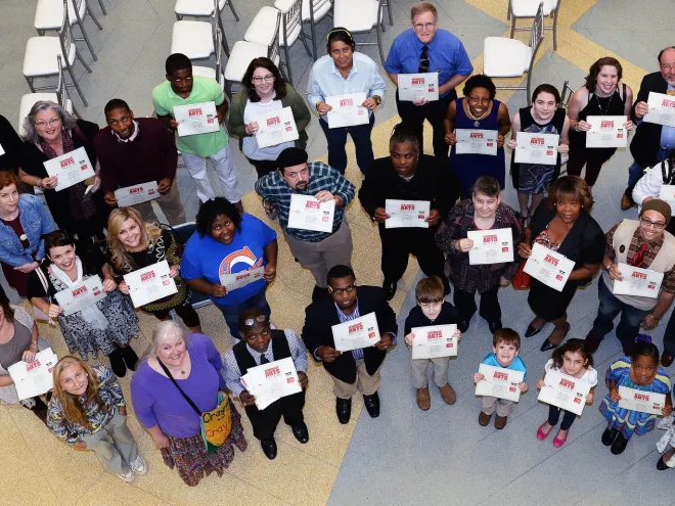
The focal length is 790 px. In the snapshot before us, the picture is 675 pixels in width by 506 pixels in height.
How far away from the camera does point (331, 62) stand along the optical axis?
21.4ft

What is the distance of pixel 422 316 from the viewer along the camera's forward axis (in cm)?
522

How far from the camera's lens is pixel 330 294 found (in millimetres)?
5071

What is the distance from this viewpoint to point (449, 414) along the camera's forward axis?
6.10 meters

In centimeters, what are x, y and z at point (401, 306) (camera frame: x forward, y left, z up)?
(682, -55, -46)

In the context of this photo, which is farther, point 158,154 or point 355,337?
point 158,154

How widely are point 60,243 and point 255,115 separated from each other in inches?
76.7

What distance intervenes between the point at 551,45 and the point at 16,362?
6.40 metres

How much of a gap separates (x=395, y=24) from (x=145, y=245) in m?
4.91

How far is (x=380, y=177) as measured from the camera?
569cm

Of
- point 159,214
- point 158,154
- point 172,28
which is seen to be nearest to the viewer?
point 158,154

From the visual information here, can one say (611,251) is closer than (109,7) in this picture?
Yes

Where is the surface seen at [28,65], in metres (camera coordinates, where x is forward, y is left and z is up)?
(8.08, 3.17, 1.92)

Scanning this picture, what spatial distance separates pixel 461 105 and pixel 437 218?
997 mm

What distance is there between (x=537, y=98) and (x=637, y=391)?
89.4 inches

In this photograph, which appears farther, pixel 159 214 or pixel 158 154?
pixel 159 214

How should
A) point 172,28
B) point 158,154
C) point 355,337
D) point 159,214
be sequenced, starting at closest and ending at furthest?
point 355,337 < point 158,154 < point 159,214 < point 172,28

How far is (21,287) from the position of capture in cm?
625

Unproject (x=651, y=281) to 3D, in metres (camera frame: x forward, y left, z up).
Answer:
(5.19, -2.08, -0.19)

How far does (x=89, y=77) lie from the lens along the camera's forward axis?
893cm

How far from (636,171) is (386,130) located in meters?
2.50

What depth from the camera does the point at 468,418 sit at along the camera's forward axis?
607cm

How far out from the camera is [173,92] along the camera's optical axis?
6.41 metres
